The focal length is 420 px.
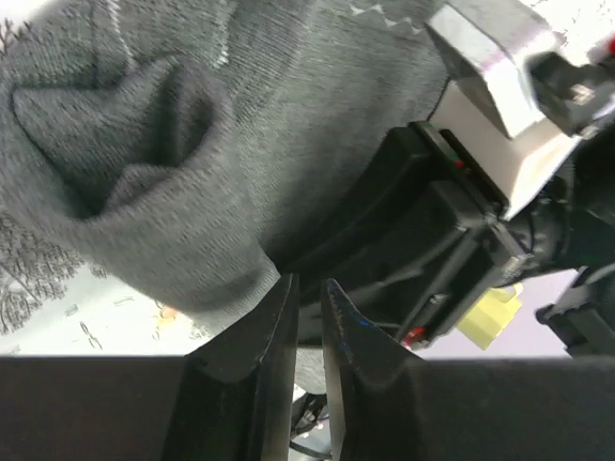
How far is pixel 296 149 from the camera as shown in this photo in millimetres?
179

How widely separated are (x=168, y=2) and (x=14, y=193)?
0.058m

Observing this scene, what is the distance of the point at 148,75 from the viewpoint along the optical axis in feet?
0.349

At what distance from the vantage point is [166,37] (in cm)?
10.8

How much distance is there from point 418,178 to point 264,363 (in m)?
0.122

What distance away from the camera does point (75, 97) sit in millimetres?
99

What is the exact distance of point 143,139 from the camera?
112 millimetres

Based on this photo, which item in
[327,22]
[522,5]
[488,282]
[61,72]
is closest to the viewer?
[61,72]

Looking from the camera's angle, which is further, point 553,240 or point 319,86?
point 553,240

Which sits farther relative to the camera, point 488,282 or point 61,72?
point 488,282

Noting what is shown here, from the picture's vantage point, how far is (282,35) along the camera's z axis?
13.5 centimetres

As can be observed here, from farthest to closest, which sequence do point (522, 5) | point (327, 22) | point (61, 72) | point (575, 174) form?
point (575, 174)
point (327, 22)
point (522, 5)
point (61, 72)

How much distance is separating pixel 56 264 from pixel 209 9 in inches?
3.42

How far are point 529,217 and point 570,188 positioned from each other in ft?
0.077

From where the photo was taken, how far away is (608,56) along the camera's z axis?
0.118 metres

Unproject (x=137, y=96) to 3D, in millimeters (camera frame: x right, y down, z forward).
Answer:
(-43, -34, 106)

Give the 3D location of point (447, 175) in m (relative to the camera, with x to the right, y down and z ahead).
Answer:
(0.055, -0.021, 0.165)

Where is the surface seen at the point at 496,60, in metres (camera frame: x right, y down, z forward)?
(0.055, -0.049, 0.120)

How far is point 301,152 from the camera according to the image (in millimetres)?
182

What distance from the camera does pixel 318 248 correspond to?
19.5 cm

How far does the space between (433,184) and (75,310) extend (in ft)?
0.444

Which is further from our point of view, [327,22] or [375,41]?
[375,41]

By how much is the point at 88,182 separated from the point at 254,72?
0.202 feet
